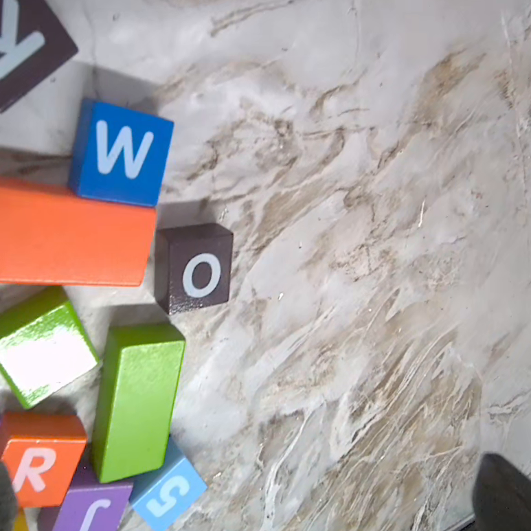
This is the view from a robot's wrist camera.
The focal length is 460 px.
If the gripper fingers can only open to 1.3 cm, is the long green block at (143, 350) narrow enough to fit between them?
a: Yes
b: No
b

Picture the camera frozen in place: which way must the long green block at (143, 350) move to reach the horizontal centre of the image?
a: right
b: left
a

